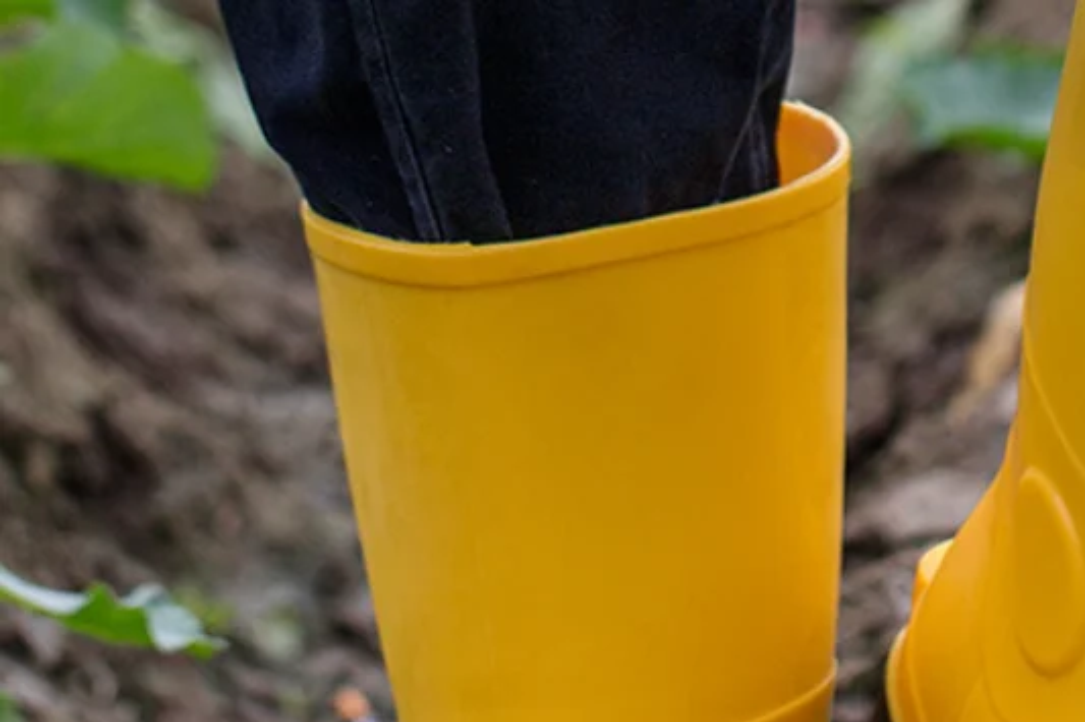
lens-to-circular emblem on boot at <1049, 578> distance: 84.0 cm
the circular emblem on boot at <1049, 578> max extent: 4.6 cm
